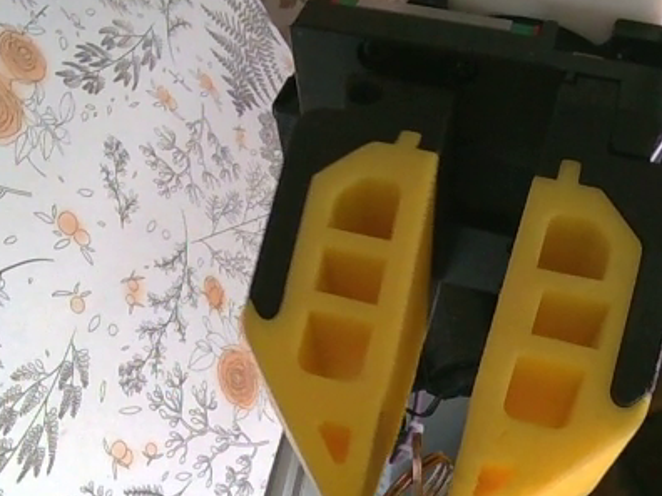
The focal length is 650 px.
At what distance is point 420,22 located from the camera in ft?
0.405

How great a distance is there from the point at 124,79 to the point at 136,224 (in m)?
0.097

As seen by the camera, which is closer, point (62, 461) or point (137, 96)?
point (62, 461)

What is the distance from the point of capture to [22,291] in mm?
307

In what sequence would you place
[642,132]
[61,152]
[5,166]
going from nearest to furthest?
[642,132] < [5,166] < [61,152]

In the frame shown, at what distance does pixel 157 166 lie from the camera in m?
0.419

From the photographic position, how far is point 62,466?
0.291 meters

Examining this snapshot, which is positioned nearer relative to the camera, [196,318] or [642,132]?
[642,132]

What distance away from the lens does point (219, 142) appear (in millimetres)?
487

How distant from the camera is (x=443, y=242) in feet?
0.477

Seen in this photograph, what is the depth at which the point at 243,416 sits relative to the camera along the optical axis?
40.6cm

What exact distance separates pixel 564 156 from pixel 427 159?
0.075ft

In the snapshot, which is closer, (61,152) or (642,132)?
(642,132)

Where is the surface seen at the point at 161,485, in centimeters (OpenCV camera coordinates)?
(-8.6, 12.1, 33.3)

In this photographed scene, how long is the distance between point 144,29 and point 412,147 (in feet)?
1.276

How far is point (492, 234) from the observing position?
145 mm

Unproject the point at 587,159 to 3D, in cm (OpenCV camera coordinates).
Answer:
(4.2, -1.5, 10.5)

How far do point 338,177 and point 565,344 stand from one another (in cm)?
4.6

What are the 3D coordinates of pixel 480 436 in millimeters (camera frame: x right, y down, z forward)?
(22, 28, 93)

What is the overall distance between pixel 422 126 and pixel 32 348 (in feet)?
0.808

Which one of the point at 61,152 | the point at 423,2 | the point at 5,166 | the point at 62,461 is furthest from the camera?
the point at 61,152

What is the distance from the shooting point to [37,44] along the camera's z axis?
368 millimetres

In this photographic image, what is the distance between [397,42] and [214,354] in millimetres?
313
